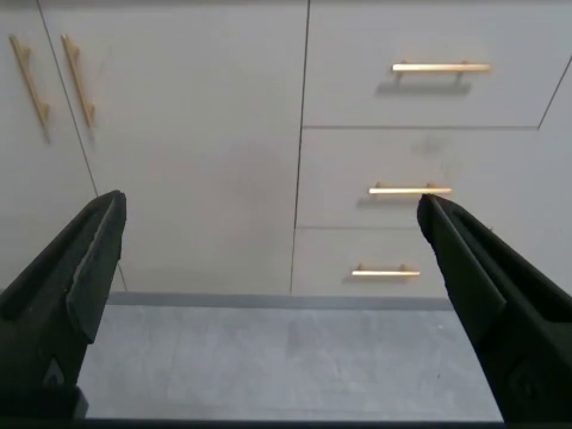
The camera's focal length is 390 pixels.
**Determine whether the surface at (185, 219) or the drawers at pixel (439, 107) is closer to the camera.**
drawers at pixel (439, 107)

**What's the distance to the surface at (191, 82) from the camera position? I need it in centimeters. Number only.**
58.3

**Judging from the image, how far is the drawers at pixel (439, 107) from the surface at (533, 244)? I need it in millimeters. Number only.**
388

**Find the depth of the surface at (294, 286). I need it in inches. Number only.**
33.8

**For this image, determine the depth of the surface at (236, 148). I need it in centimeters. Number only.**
65.3

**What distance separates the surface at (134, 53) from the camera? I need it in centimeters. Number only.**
55.3

